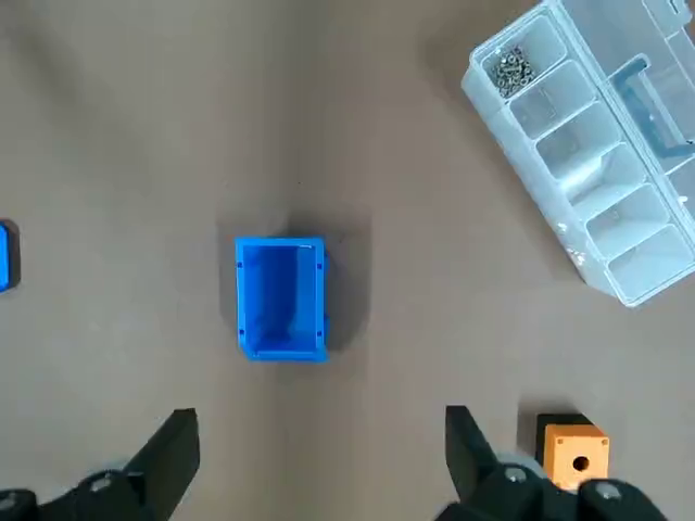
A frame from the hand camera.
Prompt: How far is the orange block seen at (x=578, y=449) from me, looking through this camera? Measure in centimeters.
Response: 55.6 centimeters

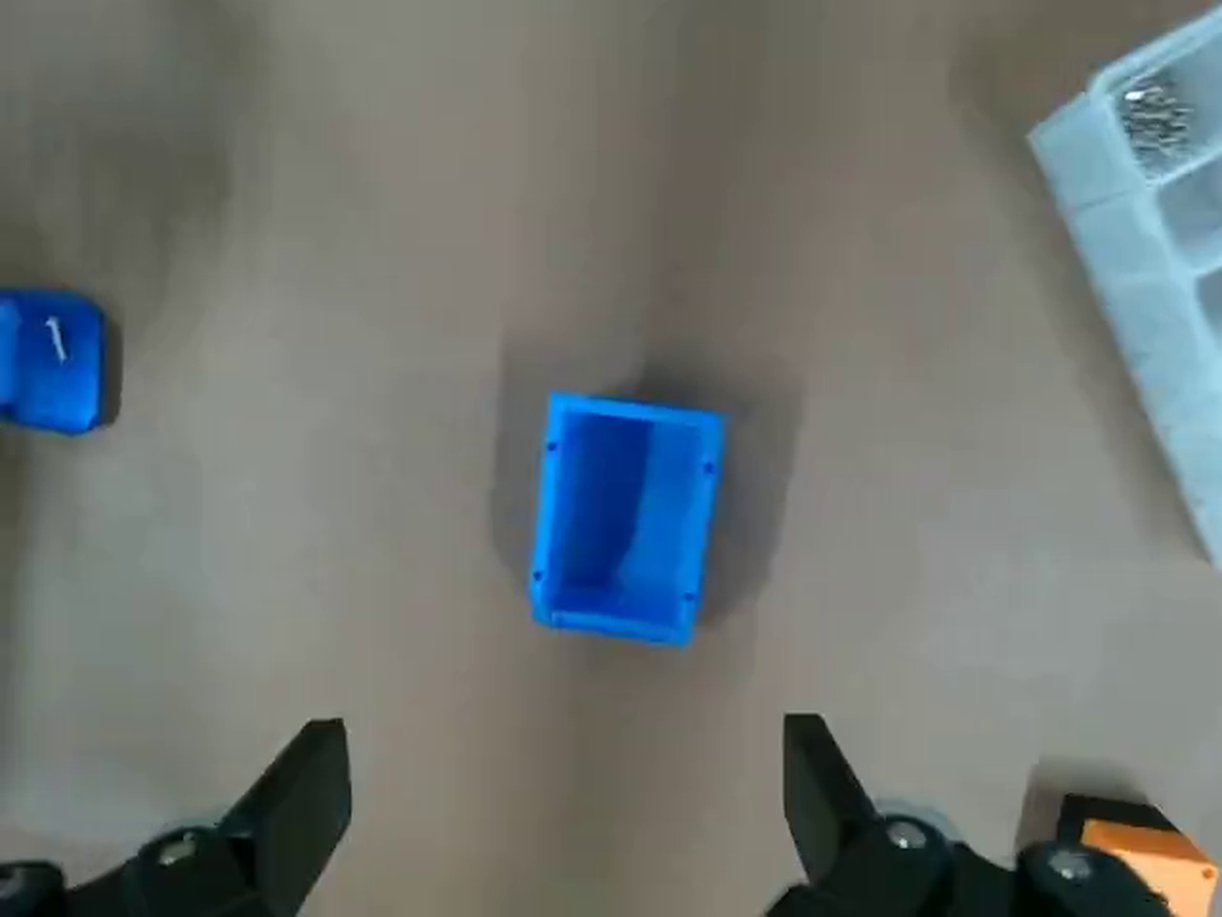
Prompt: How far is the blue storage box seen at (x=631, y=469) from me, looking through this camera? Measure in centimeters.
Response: 55.6 centimeters

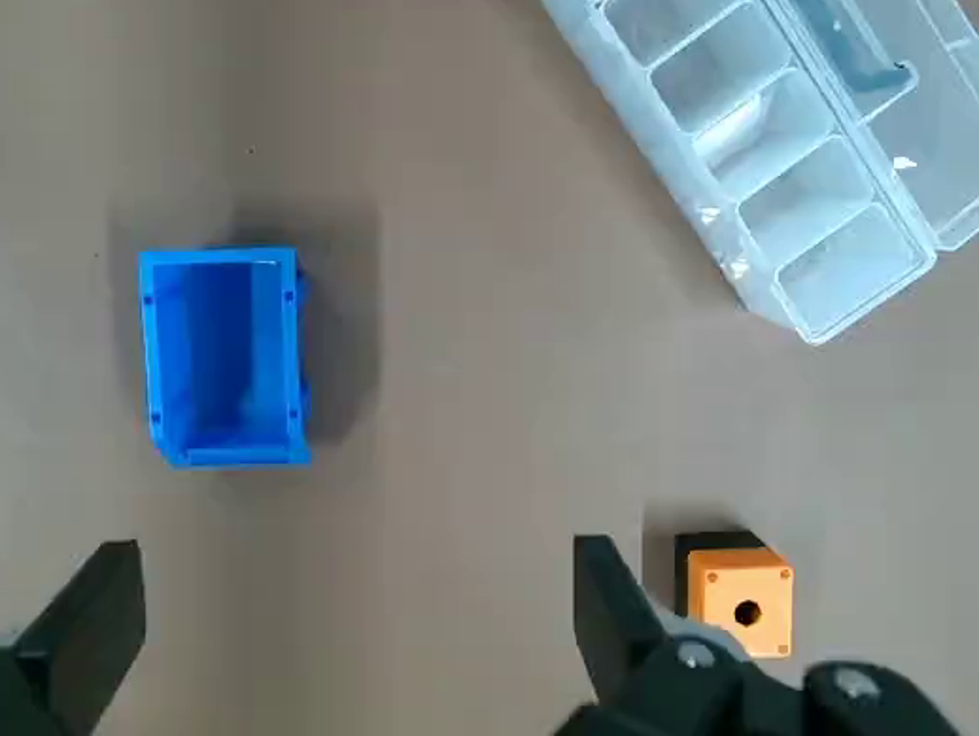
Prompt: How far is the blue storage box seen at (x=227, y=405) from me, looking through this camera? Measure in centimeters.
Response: 61.5 centimeters

